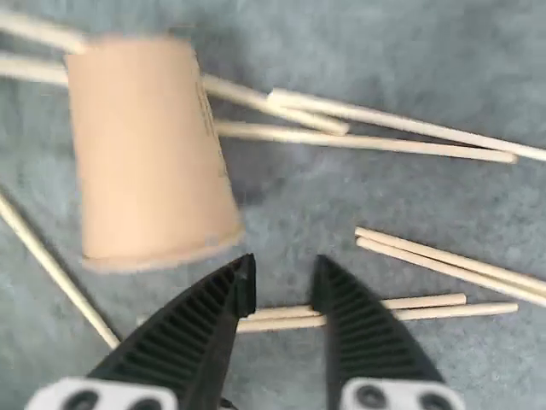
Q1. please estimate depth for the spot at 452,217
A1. About 0.222 meters.

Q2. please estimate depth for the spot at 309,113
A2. About 0.206 meters.

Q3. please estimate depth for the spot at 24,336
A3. About 0.231 meters.

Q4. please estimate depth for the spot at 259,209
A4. About 0.218 meters.

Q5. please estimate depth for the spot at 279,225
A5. About 0.220 meters.

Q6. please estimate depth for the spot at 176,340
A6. About 0.091 meters.

